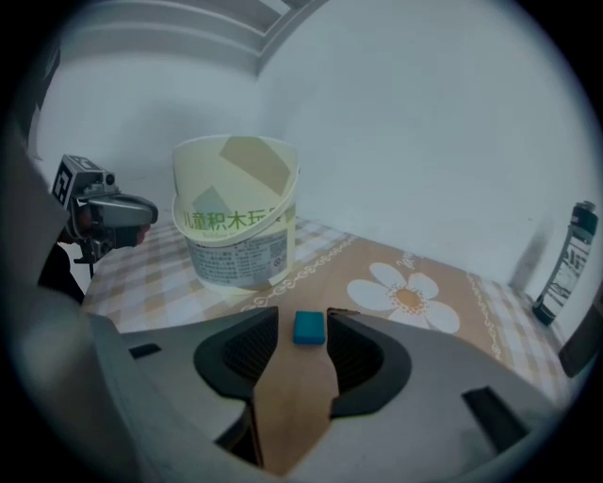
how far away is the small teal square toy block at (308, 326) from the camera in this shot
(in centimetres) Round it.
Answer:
13
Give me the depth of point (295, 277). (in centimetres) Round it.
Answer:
22
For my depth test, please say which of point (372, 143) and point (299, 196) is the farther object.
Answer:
point (299, 196)
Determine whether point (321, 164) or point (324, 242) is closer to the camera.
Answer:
point (324, 242)
